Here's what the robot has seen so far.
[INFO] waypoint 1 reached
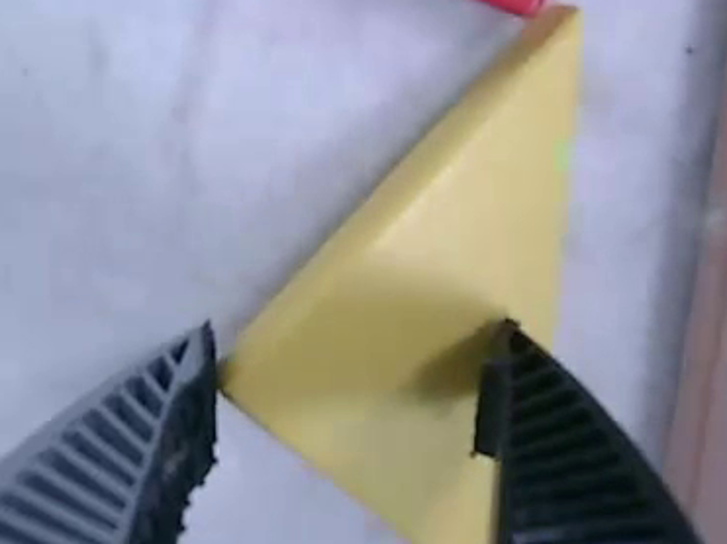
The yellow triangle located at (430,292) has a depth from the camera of 0.12 m.
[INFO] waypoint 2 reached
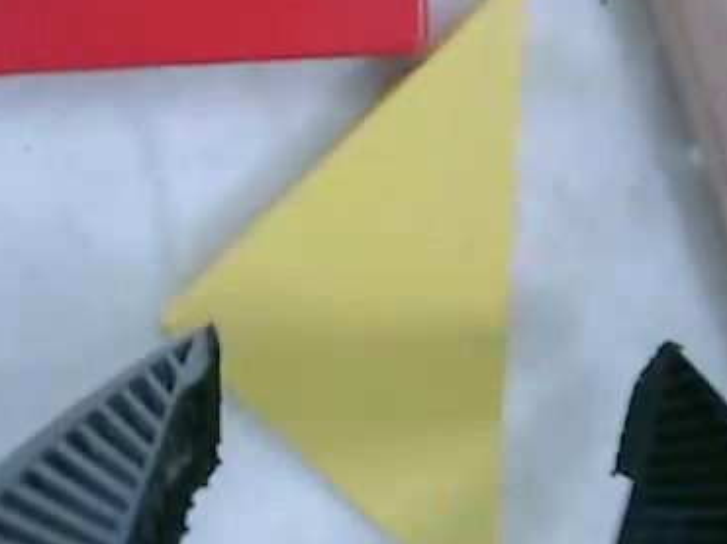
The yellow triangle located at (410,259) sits 0.13 m from the camera.
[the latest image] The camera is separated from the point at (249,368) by 0.14 m.
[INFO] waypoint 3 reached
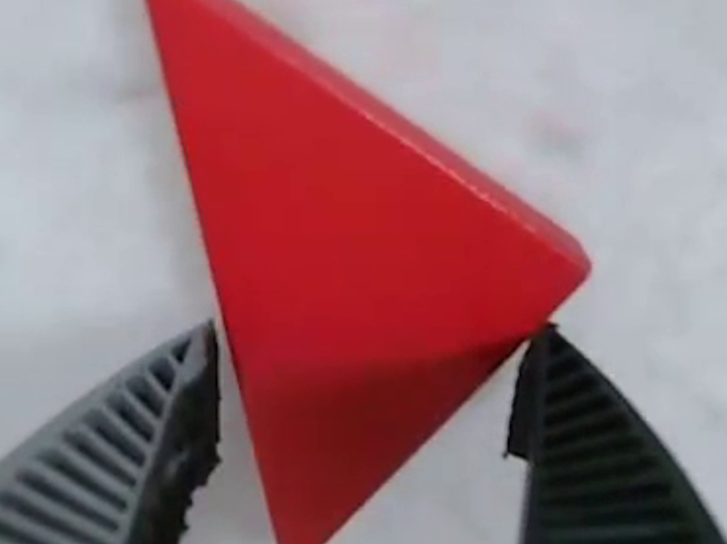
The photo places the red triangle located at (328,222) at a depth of 0.12 m.
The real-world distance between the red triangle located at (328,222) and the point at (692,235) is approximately 0.05 m.
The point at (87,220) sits 0.12 m from the camera.
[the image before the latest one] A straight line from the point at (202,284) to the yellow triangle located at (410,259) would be 0.03 m long.
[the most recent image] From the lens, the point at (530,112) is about 0.12 m away.
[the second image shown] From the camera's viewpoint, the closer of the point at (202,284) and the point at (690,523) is the point at (690,523).
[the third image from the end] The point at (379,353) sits 0.12 m from the camera.
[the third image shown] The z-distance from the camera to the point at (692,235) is 0.13 m.
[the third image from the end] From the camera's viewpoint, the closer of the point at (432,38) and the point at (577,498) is the point at (577,498).
